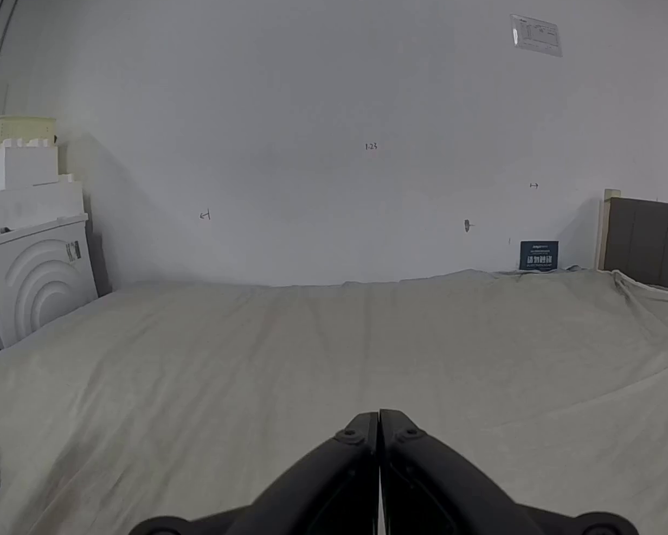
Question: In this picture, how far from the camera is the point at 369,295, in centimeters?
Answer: 87.7 centimeters.

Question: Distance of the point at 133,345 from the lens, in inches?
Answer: 24.5 inches.

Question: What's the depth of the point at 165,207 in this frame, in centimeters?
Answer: 113.1 centimeters.

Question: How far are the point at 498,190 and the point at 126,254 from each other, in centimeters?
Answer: 154.9 centimeters.

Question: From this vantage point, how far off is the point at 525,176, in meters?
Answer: 0.944 meters.

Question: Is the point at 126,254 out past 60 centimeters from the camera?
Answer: Yes.

